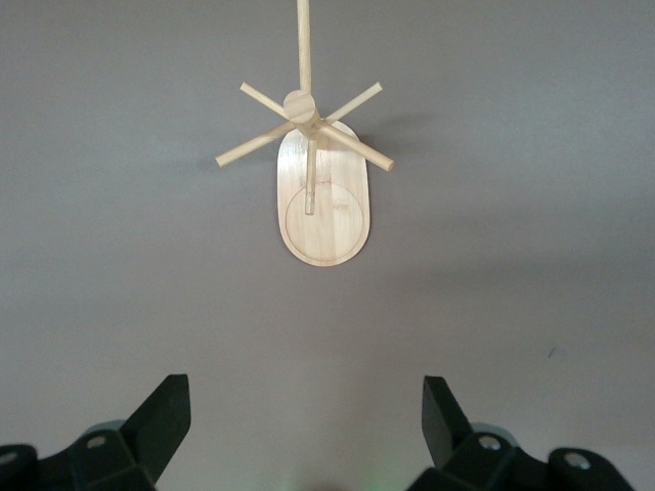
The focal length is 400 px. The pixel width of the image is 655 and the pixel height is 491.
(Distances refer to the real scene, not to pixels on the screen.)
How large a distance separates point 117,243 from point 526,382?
696 mm

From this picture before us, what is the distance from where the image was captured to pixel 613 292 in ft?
2.015

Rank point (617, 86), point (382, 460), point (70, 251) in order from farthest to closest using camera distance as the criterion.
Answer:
point (382, 460) → point (70, 251) → point (617, 86)

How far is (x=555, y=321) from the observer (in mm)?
625

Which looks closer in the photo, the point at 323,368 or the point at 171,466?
the point at 323,368

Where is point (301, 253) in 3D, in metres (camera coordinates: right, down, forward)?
(-0.045, 0.005, 0.610)

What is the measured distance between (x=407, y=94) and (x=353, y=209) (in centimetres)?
18.3

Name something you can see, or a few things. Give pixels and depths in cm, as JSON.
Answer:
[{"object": "bamboo rack", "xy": [322, 205], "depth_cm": 59.6}]

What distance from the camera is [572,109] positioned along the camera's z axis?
57.1 centimetres

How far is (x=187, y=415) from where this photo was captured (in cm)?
15.4

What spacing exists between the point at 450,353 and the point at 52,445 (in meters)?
0.707

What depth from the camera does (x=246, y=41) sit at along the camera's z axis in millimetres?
568

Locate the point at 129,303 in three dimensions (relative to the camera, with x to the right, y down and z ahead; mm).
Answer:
(-328, 87, 642)

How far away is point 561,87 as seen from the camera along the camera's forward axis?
1.856 ft

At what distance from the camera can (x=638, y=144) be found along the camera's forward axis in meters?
0.576

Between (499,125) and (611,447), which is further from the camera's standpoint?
(611,447)

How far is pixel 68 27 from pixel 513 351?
83.5 centimetres

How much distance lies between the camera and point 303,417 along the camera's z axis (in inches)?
26.28
